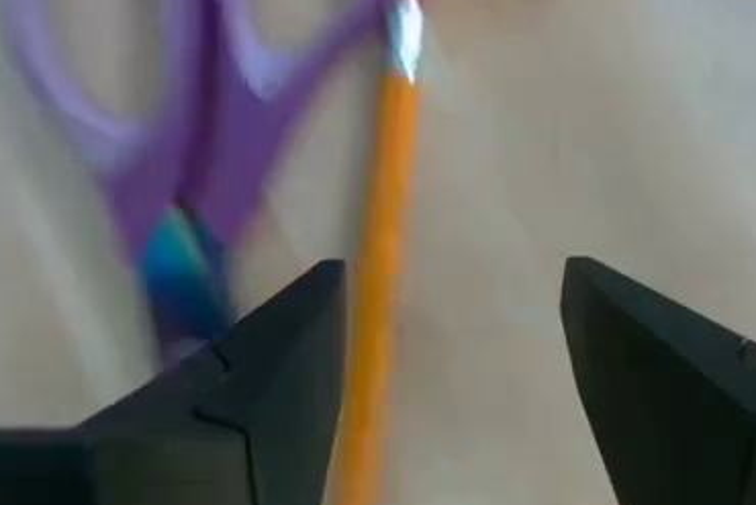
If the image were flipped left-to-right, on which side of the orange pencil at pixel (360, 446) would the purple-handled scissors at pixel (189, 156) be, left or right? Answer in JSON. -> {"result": "right"}
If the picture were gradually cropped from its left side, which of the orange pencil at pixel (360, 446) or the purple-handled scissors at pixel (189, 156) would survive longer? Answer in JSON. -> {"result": "the orange pencil"}
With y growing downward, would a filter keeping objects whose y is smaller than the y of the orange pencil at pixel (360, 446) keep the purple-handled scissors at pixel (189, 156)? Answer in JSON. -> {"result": "yes"}
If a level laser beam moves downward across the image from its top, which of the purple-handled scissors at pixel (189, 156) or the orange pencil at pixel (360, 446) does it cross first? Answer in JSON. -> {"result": "the purple-handled scissors"}
